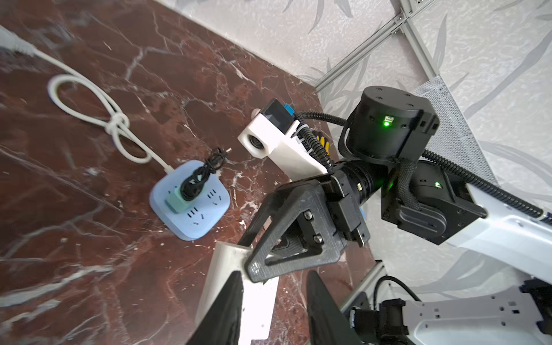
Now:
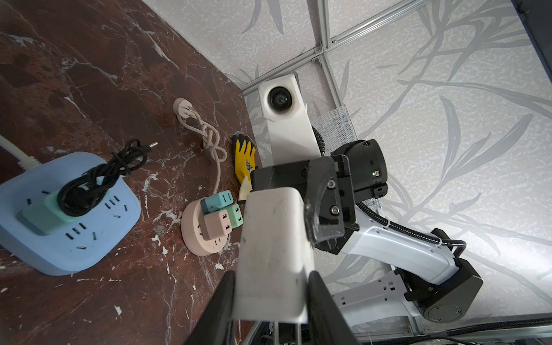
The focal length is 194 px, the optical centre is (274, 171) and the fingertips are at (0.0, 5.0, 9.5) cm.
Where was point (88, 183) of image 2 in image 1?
[193, 179]
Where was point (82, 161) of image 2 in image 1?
[193, 165]
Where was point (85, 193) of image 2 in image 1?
[192, 186]
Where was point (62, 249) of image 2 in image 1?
[186, 223]
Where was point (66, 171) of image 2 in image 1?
[185, 172]
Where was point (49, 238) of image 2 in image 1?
[179, 215]
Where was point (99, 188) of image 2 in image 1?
[199, 183]
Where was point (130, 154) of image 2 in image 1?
[215, 158]
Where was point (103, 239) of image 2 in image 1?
[207, 219]
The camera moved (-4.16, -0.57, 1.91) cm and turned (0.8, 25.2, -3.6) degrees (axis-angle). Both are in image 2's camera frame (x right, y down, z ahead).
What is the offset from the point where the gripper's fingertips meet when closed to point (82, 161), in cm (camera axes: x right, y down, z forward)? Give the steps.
Match in image 1: (193, 165)
Lens distortion: small, but non-square pixels can throw off triangulation
Depth by eye ~ 21.0 cm
Right of the camera = (x - centre x) * depth / focal length = (82 - 274) * 21.0 / 194 = -20.8 cm
Down from the camera = (y - centre y) * depth / focal length = (161 - 171) * 21.0 / 194 = -1.1 cm
Offset = (right, down, depth) - fingertips = (-20.8, -1.1, 21.0) - (0.0, 5.0, 9.5) = (-20.8, -6.1, 11.5) cm
Is that point where the fingertips would close? no
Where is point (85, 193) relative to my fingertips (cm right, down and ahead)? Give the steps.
Match in image 1: (192, 186)
Lens distortion: small, but non-square pixels can throw off triangulation
Depth by eye ~ 14.9 cm
Right of the camera ~ -14.6 cm
Down from the camera ~ 1.5 cm
Offset = (right, down, depth) - fingertips = (-14.6, 1.5, 14.9) - (0.0, 5.0, 9.5) = (-14.6, -3.5, 5.4) cm
Is that point where the fingertips would close? no
